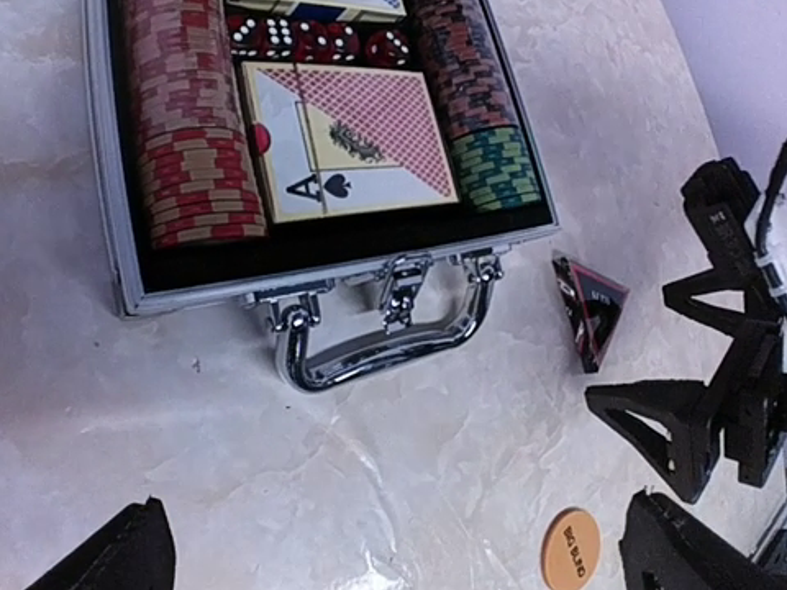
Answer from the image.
1. Should you shift left or right to be lined up with the handle at (359, 356)?
left
2. What advance is still needed to bring the fingertips level with the handle at (359, 356), in mm? Leave out the unit.
122
